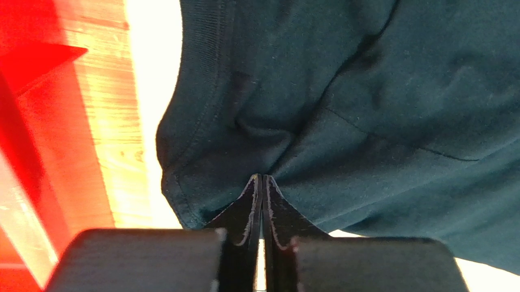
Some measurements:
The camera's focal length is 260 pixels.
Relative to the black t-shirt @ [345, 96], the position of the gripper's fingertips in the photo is lower.
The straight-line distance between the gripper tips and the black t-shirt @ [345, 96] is 2.7 inches.
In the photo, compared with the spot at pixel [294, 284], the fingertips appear higher.
